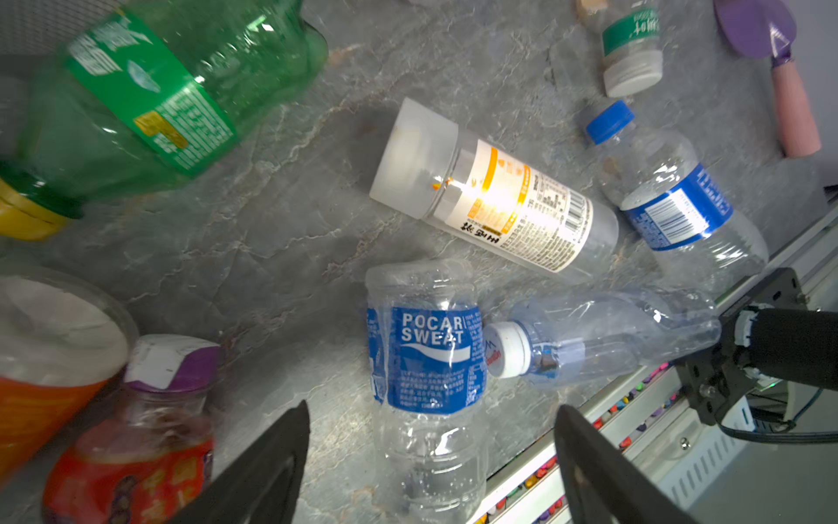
Tool tip up/down in camera frame to the green bottle @ (150, 99)	up
end effector approach distance the crushed Pocari Sweat bottle @ (425, 363)	4.3 cm
remaining stroke from the gripper tips to the green bottle @ (150, 99)	7.0 cm
side offset from the fingertips to the green bottle @ (150, 99)	10.9 cm to the left
